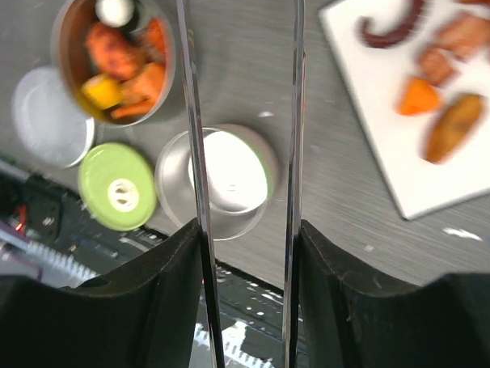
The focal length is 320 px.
[request] Approach-axis distance from fingertips to the white plate near <482, 167>, please.
A: 11 cm
B: 7 cm
[reply] A
[request] Which way is the white plate near <482, 167> from the gripper, left or right?
A: right
B: left
[reply] A
[request] Lateral offset, tool tip to the green lid?
A: 17 cm to the left
B: 17 cm to the right
[reply] A
[request] if the hand moves 30 cm straight ahead, does it still fall short of the green lid
A: No
B: Yes
[reply] A
